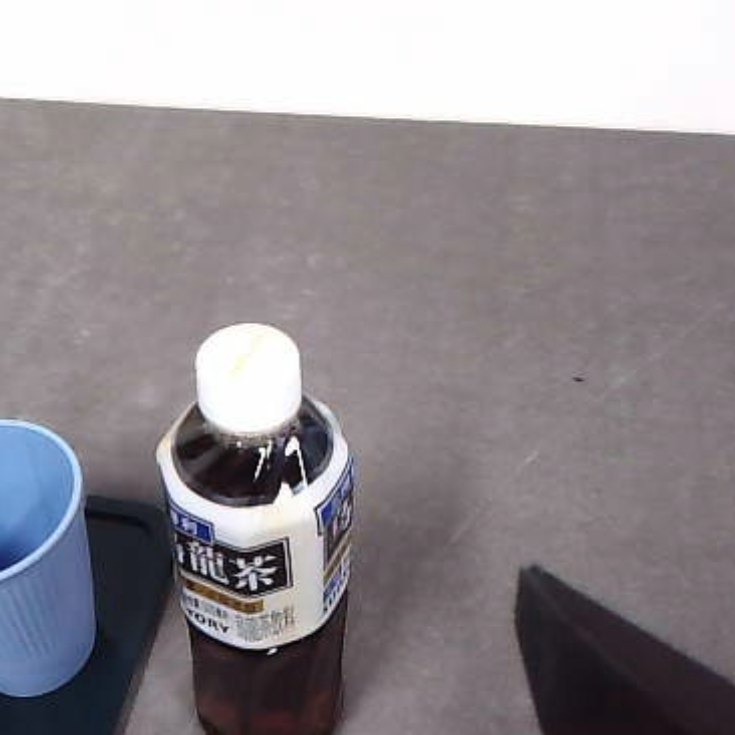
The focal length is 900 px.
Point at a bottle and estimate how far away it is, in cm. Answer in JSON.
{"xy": [256, 464], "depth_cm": 26.4}
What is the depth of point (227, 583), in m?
0.286
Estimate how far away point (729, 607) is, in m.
0.420
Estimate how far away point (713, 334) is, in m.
0.544
